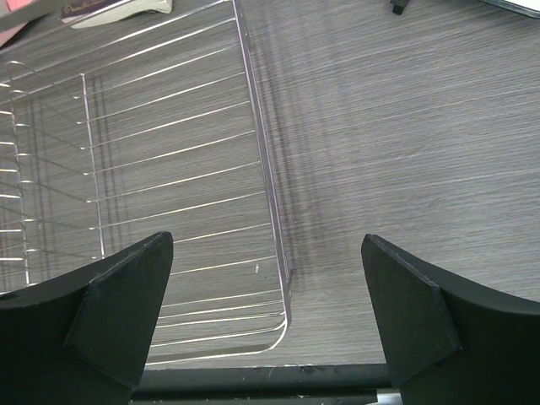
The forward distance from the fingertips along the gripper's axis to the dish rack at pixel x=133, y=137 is 21.7 cm.
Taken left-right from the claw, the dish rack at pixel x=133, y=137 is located 15.6 cm to the left.
